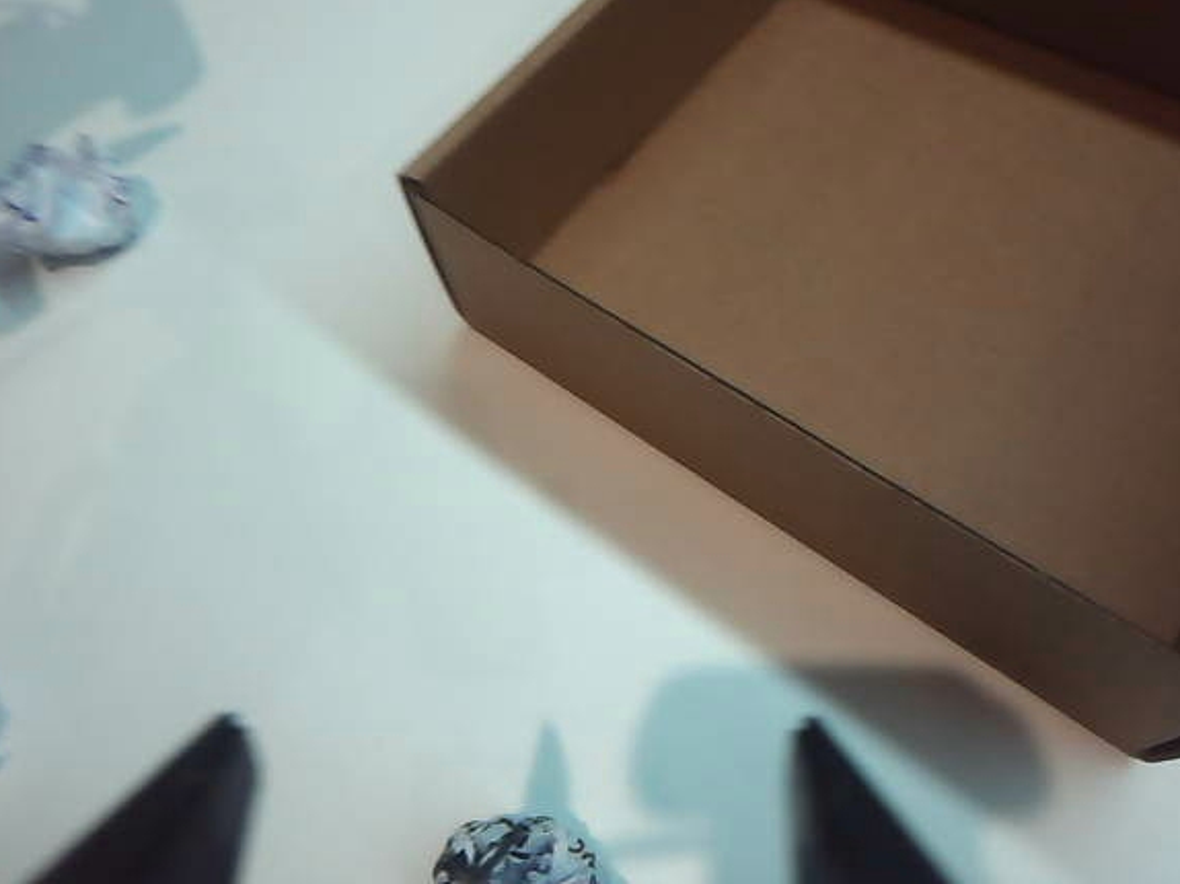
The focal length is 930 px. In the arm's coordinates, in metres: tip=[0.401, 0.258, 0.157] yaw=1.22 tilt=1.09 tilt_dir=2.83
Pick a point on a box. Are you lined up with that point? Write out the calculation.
Box: at (767, 453)
Where the gripper would land if it went straight down: (613, 857)
Gap right in the image ≈ 0.035 m
Gap up in the image ≈ 0.074 m
Image right, in the arm's axes = (cos(yaw), sin(yaw)) = (cos(1.22), sin(1.22)) = (0.344, 0.939)
Image up, in the arm's axes = (-sin(yaw), cos(yaw)) = (-0.939, 0.344)
Move = gap right * image right + gap up * image up = 0.035 * (0.344, 0.939) + 0.074 * (-0.939, 0.344) = (-0.057, 0.058) m
Target = tip + move = (0.401, 0.258) + (-0.057, 0.058) = (0.344, 0.316) m
Distance to move = sqrt((-0.057)^2 + 0.058^2) = 0.081 m
Lined up (within 0.02 m)? 0.081 >= 0.02, so no
